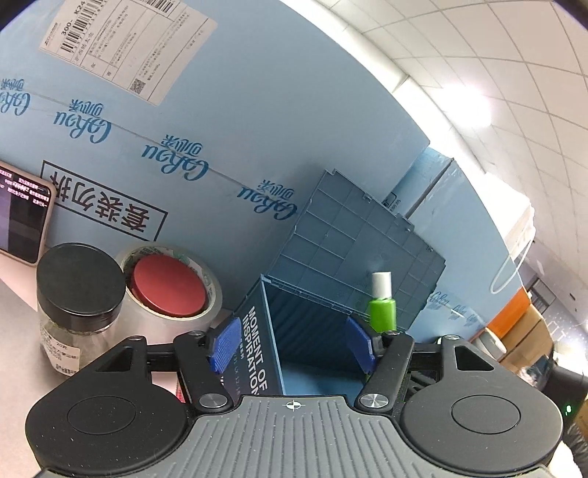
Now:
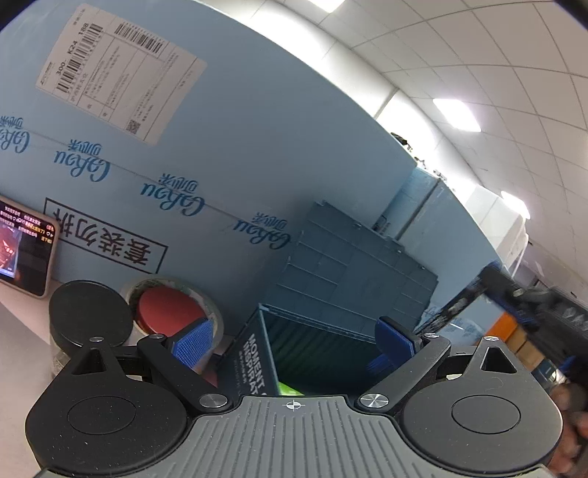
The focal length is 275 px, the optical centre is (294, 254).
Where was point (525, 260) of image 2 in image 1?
[528, 258]
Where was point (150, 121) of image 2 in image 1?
[155, 81]
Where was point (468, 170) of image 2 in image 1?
[475, 162]
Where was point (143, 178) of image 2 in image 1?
[145, 140]
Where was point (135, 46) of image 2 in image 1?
[144, 5]
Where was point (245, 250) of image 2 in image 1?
[248, 219]
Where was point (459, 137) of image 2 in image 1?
[468, 128]
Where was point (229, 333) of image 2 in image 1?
[228, 306]
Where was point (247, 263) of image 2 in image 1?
[250, 233]
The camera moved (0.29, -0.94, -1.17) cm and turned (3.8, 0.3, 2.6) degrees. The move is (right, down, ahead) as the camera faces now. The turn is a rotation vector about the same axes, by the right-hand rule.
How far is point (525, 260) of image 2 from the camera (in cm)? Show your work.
Match in image 1: (528, 258)
Lens distortion: too large to triangulate
Depth by eye ≈ 440.1 cm
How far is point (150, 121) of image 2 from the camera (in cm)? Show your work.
Match in image 1: (155, 81)
Lens distortion: too large to triangulate
Depth by eye ≈ 16.5 cm
